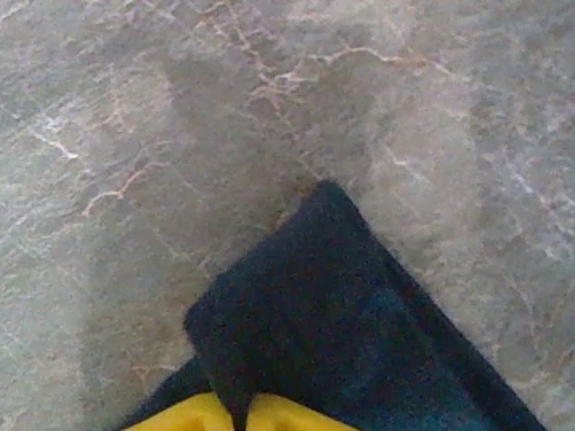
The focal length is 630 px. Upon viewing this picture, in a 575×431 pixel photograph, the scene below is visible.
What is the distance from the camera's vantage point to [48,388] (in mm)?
94

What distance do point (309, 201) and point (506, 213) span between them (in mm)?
28

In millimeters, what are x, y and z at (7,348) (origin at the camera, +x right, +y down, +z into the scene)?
(-42, 20, 93)

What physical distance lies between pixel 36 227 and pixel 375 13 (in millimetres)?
57

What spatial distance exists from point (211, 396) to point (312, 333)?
0.056ft

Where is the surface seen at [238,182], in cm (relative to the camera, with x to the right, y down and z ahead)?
(-0.7, -0.5, 9.0)

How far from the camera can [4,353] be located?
93mm

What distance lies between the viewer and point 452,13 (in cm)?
8.6

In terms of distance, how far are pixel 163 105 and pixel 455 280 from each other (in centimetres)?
4.9

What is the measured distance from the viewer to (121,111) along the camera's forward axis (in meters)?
0.087

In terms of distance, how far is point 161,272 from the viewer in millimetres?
92

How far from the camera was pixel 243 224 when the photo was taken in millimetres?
91

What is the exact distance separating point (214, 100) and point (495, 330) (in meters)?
0.053

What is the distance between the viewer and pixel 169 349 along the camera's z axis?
0.308ft

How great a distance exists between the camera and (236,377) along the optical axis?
0.092 m

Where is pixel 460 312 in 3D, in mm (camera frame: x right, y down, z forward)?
(25, 14, 95)

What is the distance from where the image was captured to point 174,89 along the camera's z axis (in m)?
0.087

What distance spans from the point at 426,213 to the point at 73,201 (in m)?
0.051
